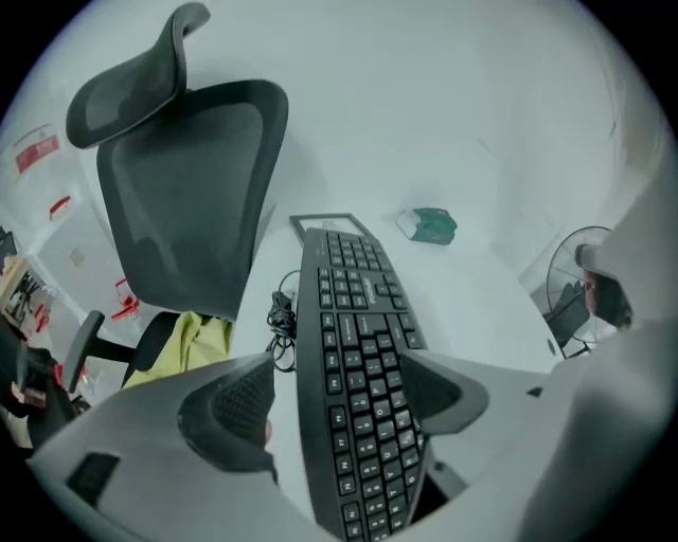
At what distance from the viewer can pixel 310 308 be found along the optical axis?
166 mm

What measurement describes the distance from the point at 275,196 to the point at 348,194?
0.187 metres

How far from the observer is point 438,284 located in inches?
12.05

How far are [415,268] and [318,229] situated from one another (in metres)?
0.216

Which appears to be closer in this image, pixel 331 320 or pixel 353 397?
pixel 353 397

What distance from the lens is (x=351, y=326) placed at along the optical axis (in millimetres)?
162

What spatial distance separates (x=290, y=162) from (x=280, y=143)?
0.151 metres

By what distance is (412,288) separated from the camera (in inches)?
11.07

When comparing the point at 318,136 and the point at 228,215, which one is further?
the point at 318,136

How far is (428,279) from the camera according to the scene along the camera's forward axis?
307 millimetres

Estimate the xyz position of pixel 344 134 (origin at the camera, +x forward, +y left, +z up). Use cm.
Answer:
(28.9, -1.3, 30.2)

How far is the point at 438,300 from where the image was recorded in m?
0.276

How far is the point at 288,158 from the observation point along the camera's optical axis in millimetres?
311

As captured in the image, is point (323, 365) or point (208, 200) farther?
point (208, 200)

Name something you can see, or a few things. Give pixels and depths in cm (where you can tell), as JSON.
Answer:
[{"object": "coiled cable", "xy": [281, 317]}, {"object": "keyboard", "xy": [355, 340], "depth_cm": 15.2}]

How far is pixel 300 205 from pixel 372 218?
0.199m

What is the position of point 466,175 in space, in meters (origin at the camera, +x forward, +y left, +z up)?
(0.364, -0.387, 0.293)

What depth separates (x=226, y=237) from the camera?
25.0cm
